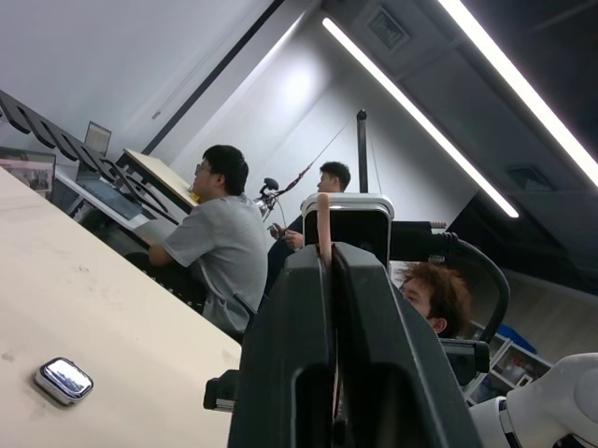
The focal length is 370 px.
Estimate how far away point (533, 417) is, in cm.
25.7
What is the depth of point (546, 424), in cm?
24.9
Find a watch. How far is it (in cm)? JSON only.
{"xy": [64, 380], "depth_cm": 26.5}
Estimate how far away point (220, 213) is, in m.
1.320
